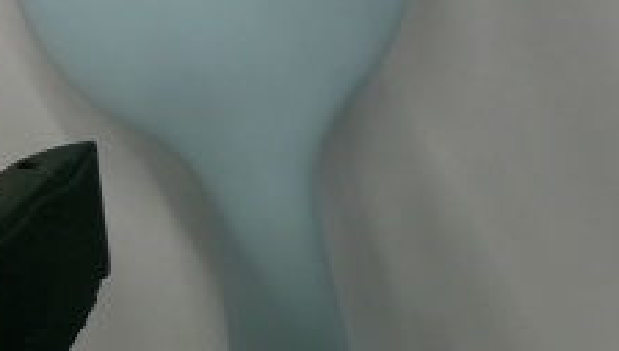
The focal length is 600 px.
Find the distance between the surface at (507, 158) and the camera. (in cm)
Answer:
14.2cm.
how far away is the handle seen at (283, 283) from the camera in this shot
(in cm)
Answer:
11.4cm.
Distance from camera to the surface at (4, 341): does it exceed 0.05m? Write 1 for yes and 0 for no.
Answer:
1
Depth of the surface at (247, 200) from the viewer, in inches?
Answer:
4.3in.
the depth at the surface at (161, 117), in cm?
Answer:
10.4cm.
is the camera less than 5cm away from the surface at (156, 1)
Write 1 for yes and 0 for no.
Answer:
0
